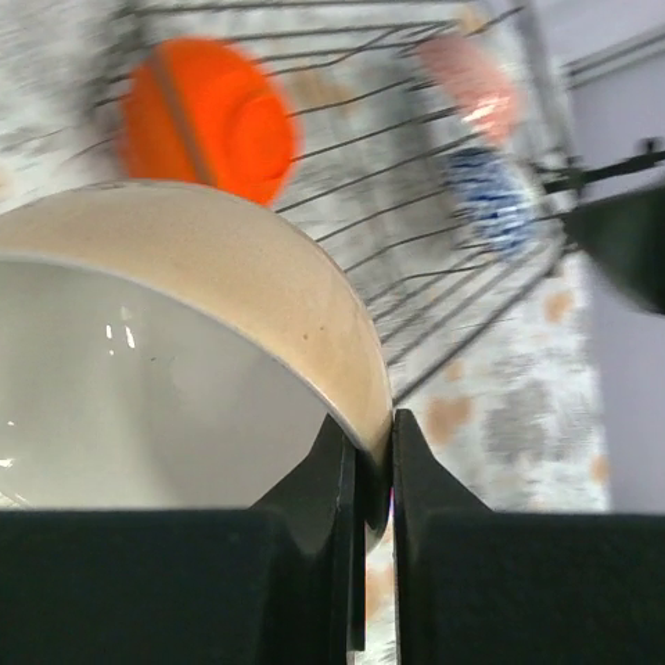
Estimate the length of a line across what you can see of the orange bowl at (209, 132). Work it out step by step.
True span ≈ 9.5 cm
Edges: (123, 98), (297, 134)
Span in the image = √((297 - 123)² + (134 - 98)²) = 178 px
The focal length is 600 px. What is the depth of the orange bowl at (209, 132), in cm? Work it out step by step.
Distance = focal length · true span / span in the image = 600 · 9.5 / 178 = 32.0 cm
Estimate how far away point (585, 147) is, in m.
0.90
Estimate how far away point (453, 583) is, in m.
0.04
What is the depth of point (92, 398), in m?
0.16
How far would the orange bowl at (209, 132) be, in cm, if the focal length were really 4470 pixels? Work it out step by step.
Distance = focal length · true span / span in the image = 4470 · 9.5 / 178 = 238.6 cm
